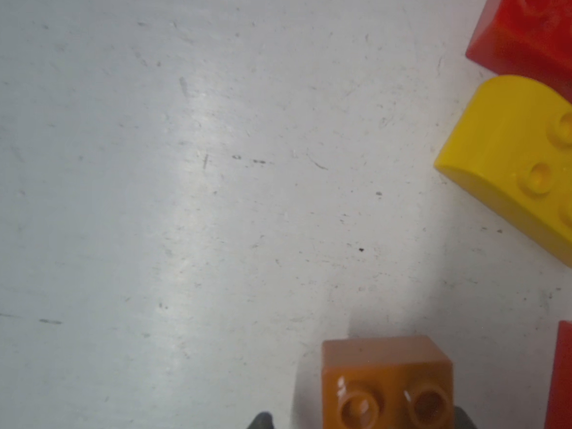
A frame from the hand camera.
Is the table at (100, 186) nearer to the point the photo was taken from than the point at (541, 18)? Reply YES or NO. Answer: NO
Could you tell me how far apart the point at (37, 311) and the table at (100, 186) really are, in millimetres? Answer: As the crow flies, the point at (37, 311) to the table at (100, 186) is 43 mm.
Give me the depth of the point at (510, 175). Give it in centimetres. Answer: In camera coordinates, the point at (510, 175) has a depth of 9.1 cm.
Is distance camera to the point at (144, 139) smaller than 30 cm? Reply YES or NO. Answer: YES
